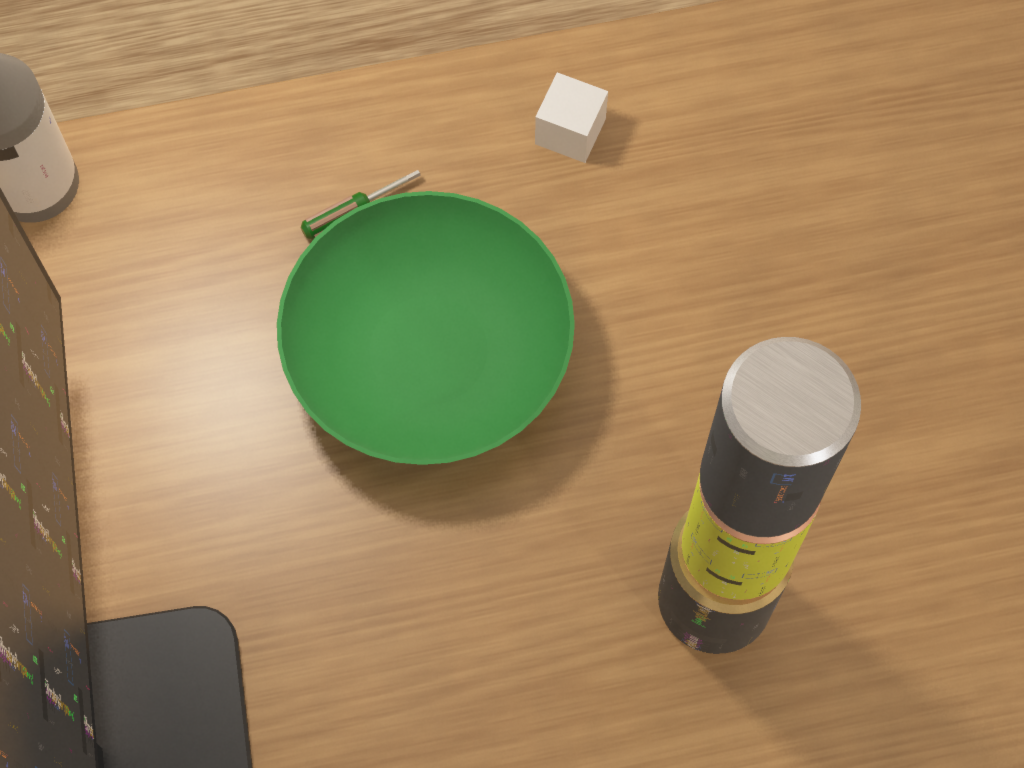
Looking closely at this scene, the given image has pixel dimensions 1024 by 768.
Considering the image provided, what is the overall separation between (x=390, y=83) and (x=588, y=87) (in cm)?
15.0

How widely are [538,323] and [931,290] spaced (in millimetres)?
276

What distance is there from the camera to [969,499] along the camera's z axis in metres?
1.228

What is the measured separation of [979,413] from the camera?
1.250 metres

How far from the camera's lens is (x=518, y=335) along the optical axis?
4.138 ft

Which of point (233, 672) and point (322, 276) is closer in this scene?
point (233, 672)

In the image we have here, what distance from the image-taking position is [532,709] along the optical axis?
1176mm

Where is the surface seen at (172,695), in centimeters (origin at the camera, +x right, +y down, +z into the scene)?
(-21.5, 19.7, 117.0)

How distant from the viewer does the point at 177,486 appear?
123.2cm

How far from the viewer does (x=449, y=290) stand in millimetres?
1279

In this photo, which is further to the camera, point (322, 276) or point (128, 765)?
point (322, 276)

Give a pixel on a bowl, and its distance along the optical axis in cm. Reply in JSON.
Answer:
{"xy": [425, 327], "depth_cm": 127.0}

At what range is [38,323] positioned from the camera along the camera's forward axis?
1107 mm

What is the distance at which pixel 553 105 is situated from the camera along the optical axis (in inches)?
50.95

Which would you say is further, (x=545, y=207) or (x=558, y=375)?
(x=545, y=207)

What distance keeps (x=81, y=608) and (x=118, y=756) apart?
11.1cm

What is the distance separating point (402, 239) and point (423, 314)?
54 mm

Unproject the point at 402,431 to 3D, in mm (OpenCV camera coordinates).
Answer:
(-73, 32, 1235)

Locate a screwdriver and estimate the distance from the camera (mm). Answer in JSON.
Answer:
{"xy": [346, 206], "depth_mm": 1291}
